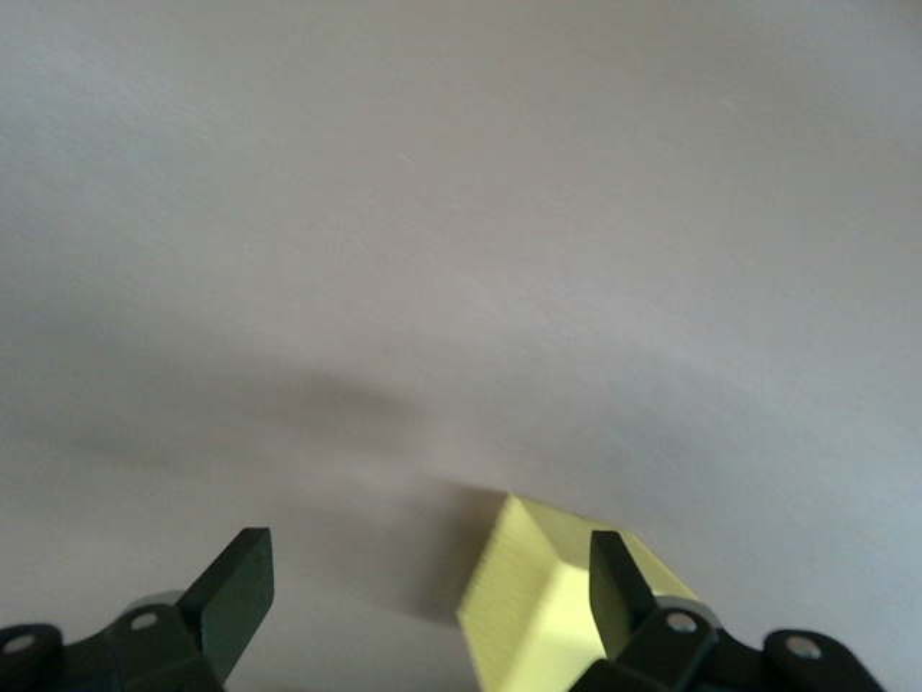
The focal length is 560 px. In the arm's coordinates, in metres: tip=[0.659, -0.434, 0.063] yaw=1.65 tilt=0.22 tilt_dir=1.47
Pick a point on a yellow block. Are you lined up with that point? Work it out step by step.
Yellow block: at (540, 607)
Where the gripper would land: (405, 483)
Gap right in the image ≈ 0.039 m
Gap up in the image ≈ -0.028 m
Image right, in the arm's axes = (cos(yaw), sin(yaw)) = (cos(1.65), sin(1.65)) = (-0.079, 0.997)
Image up, in the arm's axes = (-sin(yaw), cos(yaw)) = (-0.997, -0.079)
Move = gap right × image right + gap up × image up = 0.039 × (-0.079, 0.997) + (-0.028) × (-0.997, -0.079) = (0.025, 0.041) m
Target = tip + move = (0.659, -0.434) + (0.025, 0.041) = (0.684, -0.393) m
Distance to move = √(0.025² + 0.041²) = 0.048 m
Lined up (within 0.02 m)? 0.048 ≥ 0.02, so no
